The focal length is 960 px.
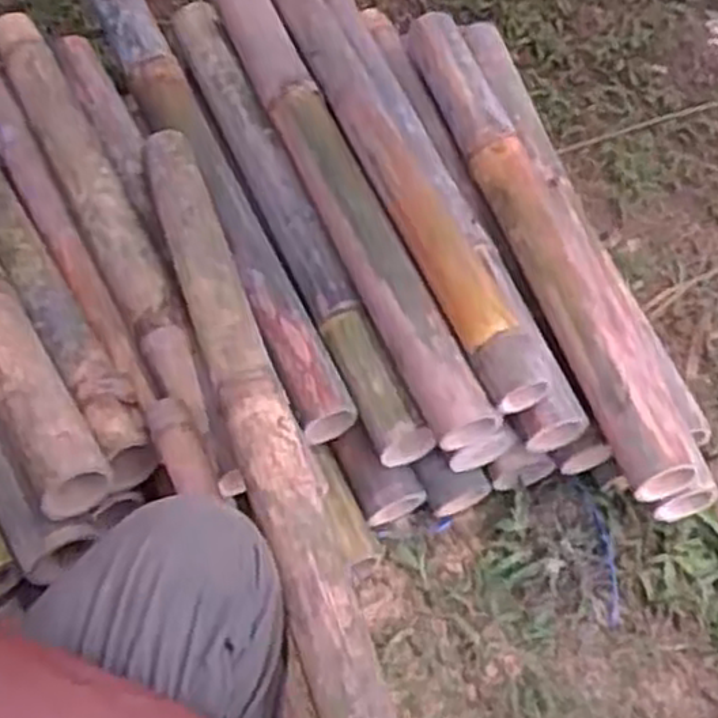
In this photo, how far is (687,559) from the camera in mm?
897

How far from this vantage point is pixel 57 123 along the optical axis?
0.92 metres

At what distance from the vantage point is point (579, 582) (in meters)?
0.89

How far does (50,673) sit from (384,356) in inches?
17.41

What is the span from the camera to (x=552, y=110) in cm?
122.5

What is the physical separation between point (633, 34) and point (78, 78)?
77.5 centimetres

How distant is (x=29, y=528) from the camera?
73.6cm

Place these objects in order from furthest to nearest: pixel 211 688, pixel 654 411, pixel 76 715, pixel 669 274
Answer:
1. pixel 669 274
2. pixel 654 411
3. pixel 211 688
4. pixel 76 715

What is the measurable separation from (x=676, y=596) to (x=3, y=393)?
2.004ft

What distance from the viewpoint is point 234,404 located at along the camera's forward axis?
2.354ft

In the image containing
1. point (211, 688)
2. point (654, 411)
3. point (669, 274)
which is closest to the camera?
point (211, 688)

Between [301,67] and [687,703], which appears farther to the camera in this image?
[301,67]

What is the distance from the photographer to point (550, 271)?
2.905 ft

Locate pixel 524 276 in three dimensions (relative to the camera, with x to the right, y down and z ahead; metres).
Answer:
(0.155, -0.078, 0.903)

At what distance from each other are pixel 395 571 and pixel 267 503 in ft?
0.87

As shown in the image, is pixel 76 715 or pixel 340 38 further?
pixel 340 38

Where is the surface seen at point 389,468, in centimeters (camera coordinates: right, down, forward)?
(2.8, 10.0, 88.3)

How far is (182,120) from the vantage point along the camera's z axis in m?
1.03

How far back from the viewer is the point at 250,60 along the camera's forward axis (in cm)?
101.8

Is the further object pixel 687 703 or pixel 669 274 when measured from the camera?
pixel 669 274

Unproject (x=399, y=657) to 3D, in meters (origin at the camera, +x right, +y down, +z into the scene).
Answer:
(0.035, 0.259, 0.849)

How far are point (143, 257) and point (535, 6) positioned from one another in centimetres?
75.1

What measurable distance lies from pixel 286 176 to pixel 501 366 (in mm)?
326
